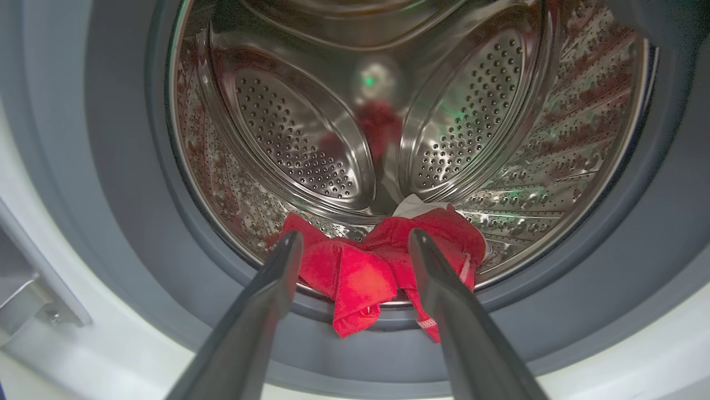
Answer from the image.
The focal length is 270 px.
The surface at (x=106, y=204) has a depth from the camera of 12cm.
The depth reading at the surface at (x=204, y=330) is 17cm.
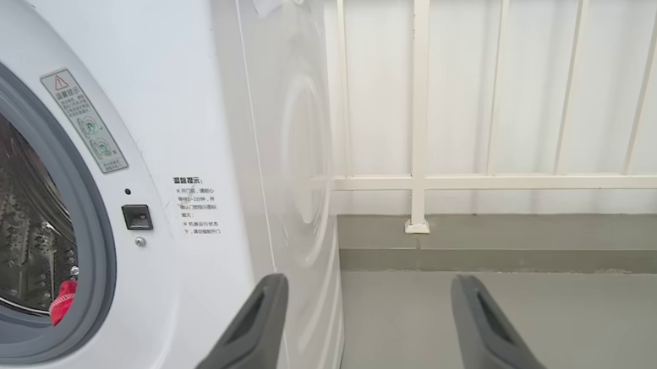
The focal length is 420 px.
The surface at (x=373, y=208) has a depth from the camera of 145cm.
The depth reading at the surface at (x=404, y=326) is 95cm.
